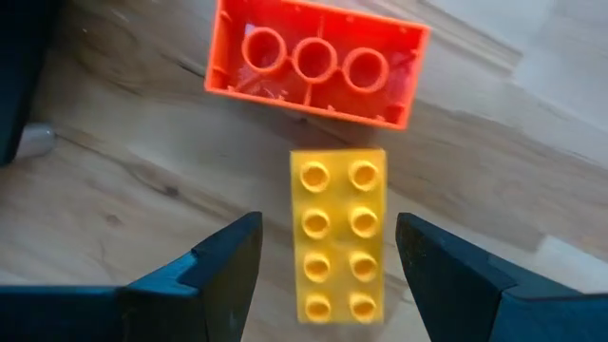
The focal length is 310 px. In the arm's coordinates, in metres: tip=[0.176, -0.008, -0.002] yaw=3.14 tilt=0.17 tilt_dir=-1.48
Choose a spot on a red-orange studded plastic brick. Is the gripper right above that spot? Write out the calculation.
Red-orange studded plastic brick: at (319, 60)
Spot straight below the gripper: (334, 227)
Offset right in the picture: about -0.005 m
Offset up in the picture: about 0.057 m
Picture right, in the arm's axes = (cos(yaw), sin(yaw)) = (cos(3.14), sin(3.14)) = (-1.000, 0.002)
Picture up, in the arm's axes = (-sin(yaw), cos(yaw)) = (-0.002, -1.000)
Move = offset right * picture right + offset up * picture up = -0.005 * (-1.000, 0.002) + 0.057 * (-0.002, -1.000) = (0.005, -0.057) m
New position = tip + move = (0.176, -0.008) + (0.005, -0.057) = (0.181, -0.065) m
Length of the move = sqrt(0.005^2 + (-0.057)^2) = 0.057 m
Lined up (within 0.02 m)? 0.057 >= 0.02, so no
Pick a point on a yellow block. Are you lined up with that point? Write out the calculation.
Yellow block: at (338, 177)
Spot straight below the gripper: (334, 227)
Offset right in the picture: about 0.001 m
Offset up in the picture: about 0.019 m
Picture right, in the arm's axes = (cos(yaw), sin(yaw)) = (cos(3.14), sin(3.14)) = (-1.000, 0.002)
Picture up, in the arm's axes = (-sin(yaw), cos(yaw)) = (-0.002, -1.000)
Move = offset right * picture right + offset up * picture up = 0.001 * (-1.000, 0.002) + 0.019 * (-0.002, -1.000) = (-0.001, -0.019) m
New position = tip + move = (0.176, -0.008) + (-0.001, -0.019) = (0.175, -0.027) m
Length of the move = sqrt((-0.001)^2 + (-0.019)^2) = 0.019 m
Lined up (within 0.02 m)? 0.019 < 0.02, so yes
